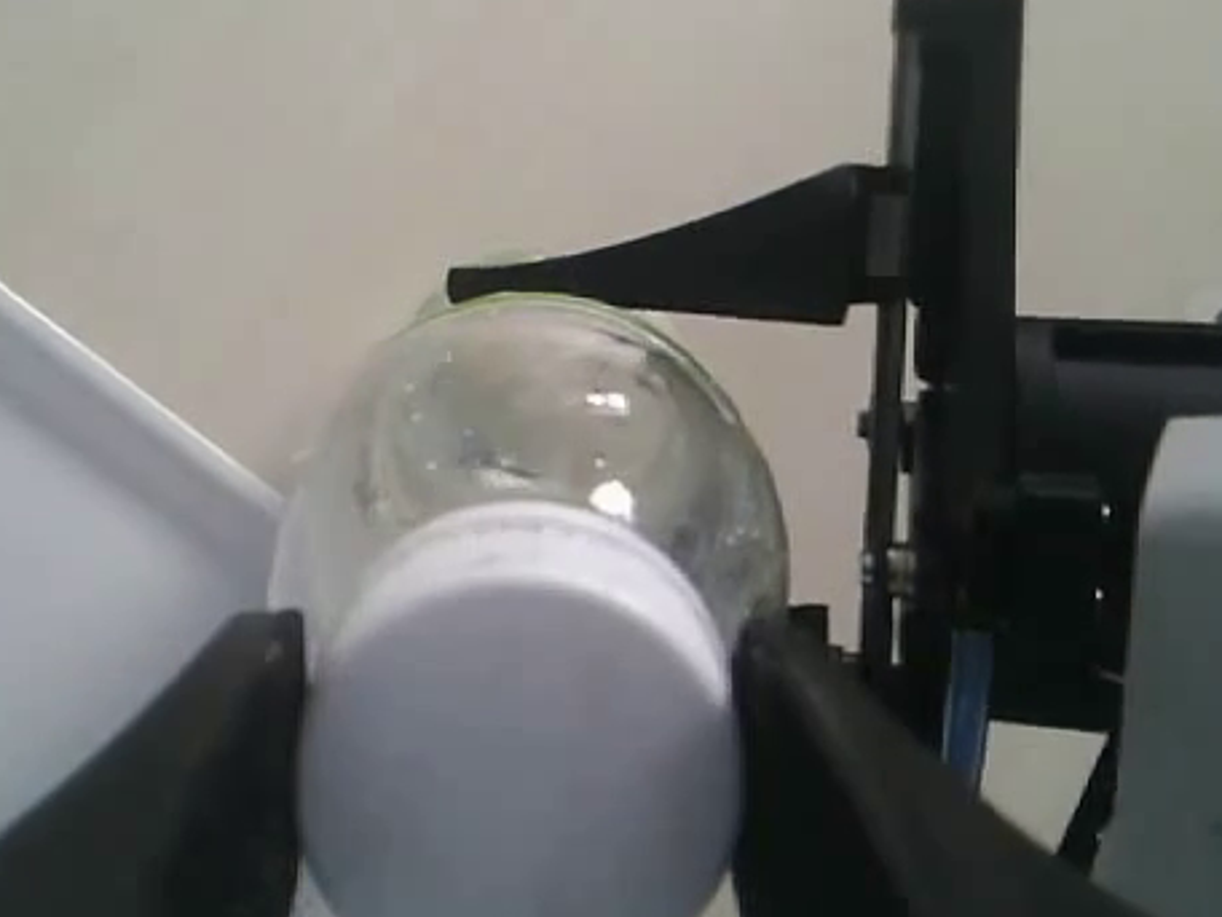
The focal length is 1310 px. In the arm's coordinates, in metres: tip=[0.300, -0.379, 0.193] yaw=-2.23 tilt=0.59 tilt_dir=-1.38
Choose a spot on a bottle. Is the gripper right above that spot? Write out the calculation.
Bottle: at (531, 540)
Going straight down, the gripper lands at: (535, 718)
Error right in the picture ≈ -0.006 m
Error up in the picture ≈ 0.017 m
Picture right, in the arm's axes = (cos(yaw), sin(yaw)) = (cos(-2.23), sin(-2.23)) = (-0.612, -0.790)
Picture up, in the arm's axes = (-sin(yaw), cos(yaw)) = (0.790, -0.612)
Move = error right × picture right + error up × picture up = -0.006 × (-0.612, -0.790) + 0.017 × (0.790, -0.612) = (0.017, -0.006) m
Target = tip + move = (0.300, -0.379) + (0.017, -0.006) = (0.317, -0.385) m
Length of the move = √(0.017² + (-0.006)²) = 0.018 m
Lined up (within 0.02 m)? 0.018 < 0.02, so yes
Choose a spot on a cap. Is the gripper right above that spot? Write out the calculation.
Cap: at (518, 736)
Going straight down, the gripper lands at: (535, 718)
Error right in the picture ≈ -0.010 m
Error up in the picture ≈ 0.003 m
Picture right, in the arm's axes = (cos(yaw), sin(yaw)) = (cos(-2.23), sin(-2.23)) = (-0.612, -0.790)
Picture up, in the arm's axes = (-sin(yaw), cos(yaw)) = (0.790, -0.612)
Move = error right × picture right + error up × picture up = -0.010 × (-0.612, -0.790) + 0.003 × (0.790, -0.612) = (0.008, 0.006) m
Target = tip + move = (0.300, -0.379) + (0.008, 0.006) = (0.308, -0.373) m
Length of the move = √(0.008² + 0.006²) = 0.010 m
Lined up (within 0.02 m)? 0.010 < 0.02, so yes
